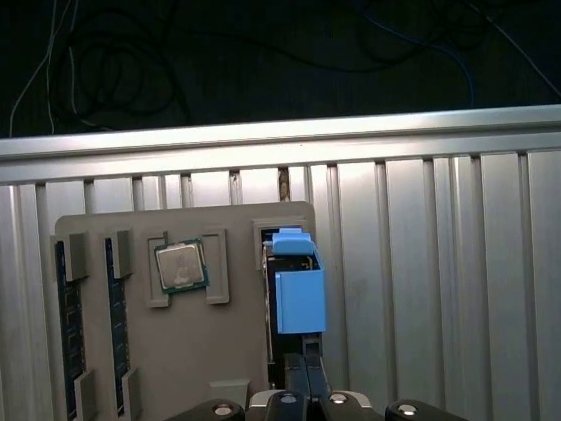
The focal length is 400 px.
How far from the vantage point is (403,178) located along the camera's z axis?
0.327 metres

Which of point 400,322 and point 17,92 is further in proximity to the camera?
point 17,92

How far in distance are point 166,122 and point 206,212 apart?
0.923 meters

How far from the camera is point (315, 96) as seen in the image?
1160 millimetres

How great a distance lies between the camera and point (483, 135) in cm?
32.6

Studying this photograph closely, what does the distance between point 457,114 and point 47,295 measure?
1.209 feet

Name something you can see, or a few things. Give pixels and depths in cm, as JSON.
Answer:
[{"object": "counter", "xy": [462, 273], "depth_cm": 32.7}, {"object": "disk", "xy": [285, 273], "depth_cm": 16.5}, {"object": "grey tray", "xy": [193, 344], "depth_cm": 31.5}]

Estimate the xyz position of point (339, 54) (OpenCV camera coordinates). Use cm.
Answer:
(17.2, -45.5, 116.1)

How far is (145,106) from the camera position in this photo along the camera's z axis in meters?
1.159

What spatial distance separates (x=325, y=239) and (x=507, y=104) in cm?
110.3

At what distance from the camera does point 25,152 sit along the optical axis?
1.057 ft

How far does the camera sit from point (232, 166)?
32.5 cm

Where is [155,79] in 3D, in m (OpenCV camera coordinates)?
(-0.365, -0.382, 1.159)

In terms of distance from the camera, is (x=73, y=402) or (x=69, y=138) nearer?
(x=73, y=402)

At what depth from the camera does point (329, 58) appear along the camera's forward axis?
45.71 inches

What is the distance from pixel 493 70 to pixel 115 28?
1.117 m

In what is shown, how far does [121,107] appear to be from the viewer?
3.805 ft

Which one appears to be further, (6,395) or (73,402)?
(6,395)
